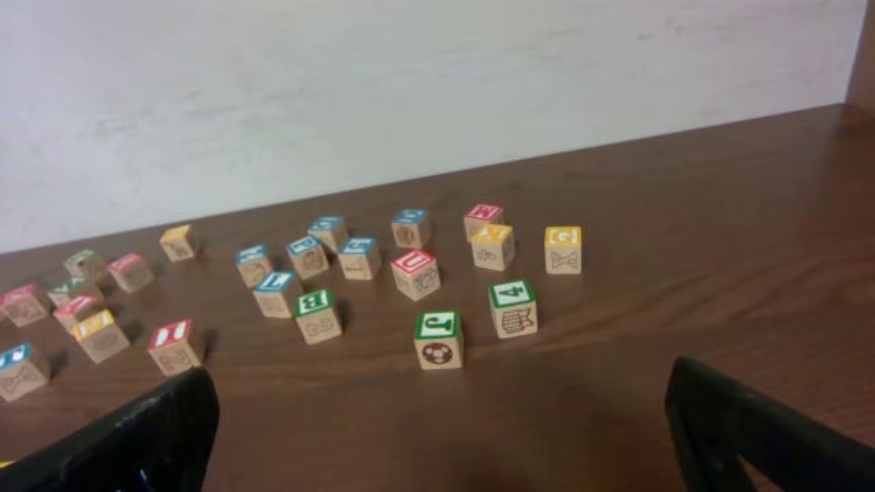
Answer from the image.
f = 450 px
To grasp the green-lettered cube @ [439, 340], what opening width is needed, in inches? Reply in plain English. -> 1.3 inches wide.
